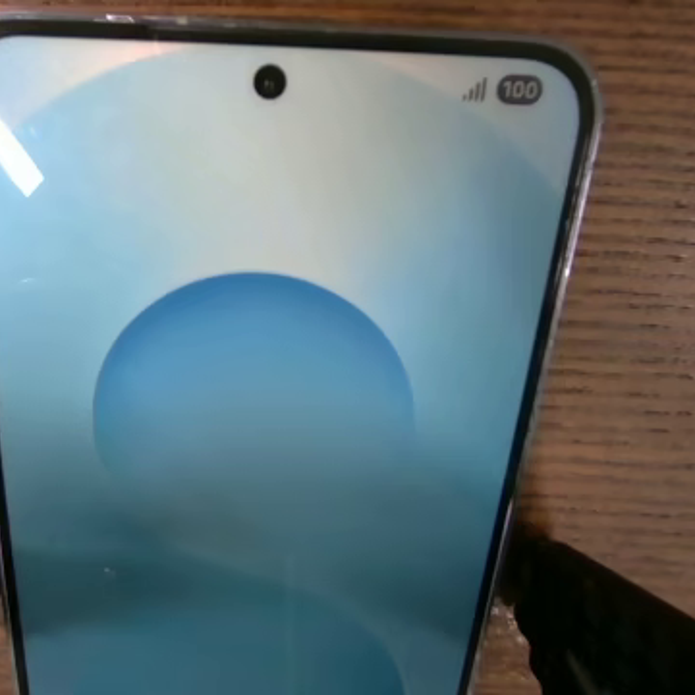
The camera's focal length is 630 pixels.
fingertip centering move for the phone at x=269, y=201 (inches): right: 0.1, up: 2.2
